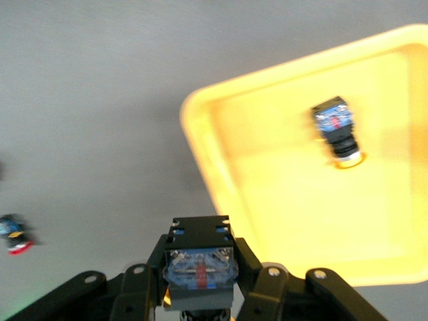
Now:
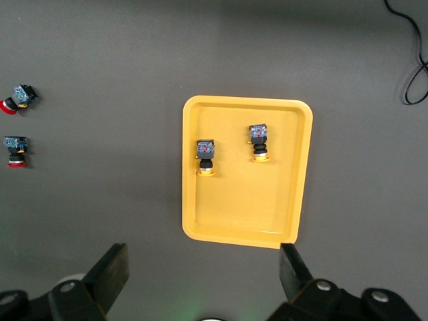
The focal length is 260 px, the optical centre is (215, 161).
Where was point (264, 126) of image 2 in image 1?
[341, 103]
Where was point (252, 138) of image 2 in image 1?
[325, 134]
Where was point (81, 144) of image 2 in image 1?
[77, 205]
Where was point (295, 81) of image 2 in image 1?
out of view
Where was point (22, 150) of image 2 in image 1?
[16, 232]
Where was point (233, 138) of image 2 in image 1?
[285, 139]
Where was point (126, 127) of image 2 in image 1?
[119, 169]
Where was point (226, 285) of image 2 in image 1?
out of view
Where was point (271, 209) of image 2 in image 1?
[382, 225]
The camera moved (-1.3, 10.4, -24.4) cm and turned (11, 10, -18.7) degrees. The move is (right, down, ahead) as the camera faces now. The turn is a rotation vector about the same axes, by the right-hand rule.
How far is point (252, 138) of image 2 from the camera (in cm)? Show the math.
Same point in image 1: (325, 134)
Lens distortion: small
Without the rotation = (325, 134) rotated by (-11, -10, 18.7) degrees = (271, 211)
Disparity in y = 211 - 138 = 73 px
Pixels from centre = 211 - 161 = 50 px
Depth = (focal length * move down - pixels from centre * move ahead) / disparity = (260 * 10.4 - 50 * (-24.4)) / 73 = (2704 - (-1220)) / 73 = 3924 / 73 = 53.8 cm
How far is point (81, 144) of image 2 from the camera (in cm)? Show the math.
Same point in image 1: (77, 205)
Lens distortion: small
Without the rotation = (77, 205) rotated by (-11, -10, 18.7) degrees = (-11, 203)
Disparity in x = -11 - 81 = -92 px
Pixels from centre = -11 - 215 = -226 px
Depth = (focal length * move right - pixels from centre * move ahead) / disparity = (260 * (-1.3) - (-226) * (-24.4)) / (-92) = (-338 - 5514.4) / (-92) = -5852.4 / (-92) = 63.6 cm
